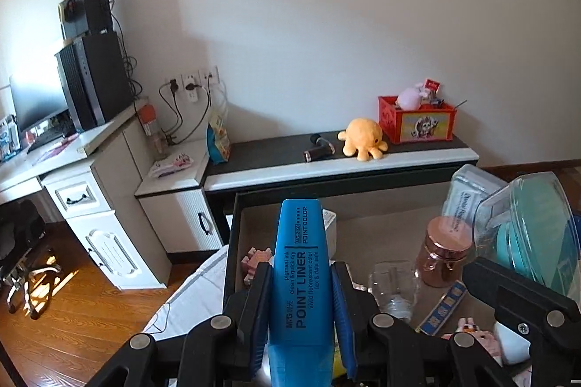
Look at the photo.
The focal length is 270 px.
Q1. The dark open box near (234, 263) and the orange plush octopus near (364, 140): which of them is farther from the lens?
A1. the orange plush octopus

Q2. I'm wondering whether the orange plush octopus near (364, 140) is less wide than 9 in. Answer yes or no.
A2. Yes.

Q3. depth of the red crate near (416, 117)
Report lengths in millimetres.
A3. Around 1062 mm.

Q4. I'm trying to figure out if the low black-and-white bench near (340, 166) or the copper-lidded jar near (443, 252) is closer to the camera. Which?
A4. The nearer one is the copper-lidded jar.

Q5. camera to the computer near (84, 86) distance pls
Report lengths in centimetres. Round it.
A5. Roughly 71 cm.

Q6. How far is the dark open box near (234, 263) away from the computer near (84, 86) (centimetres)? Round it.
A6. Best guess: 101 cm.

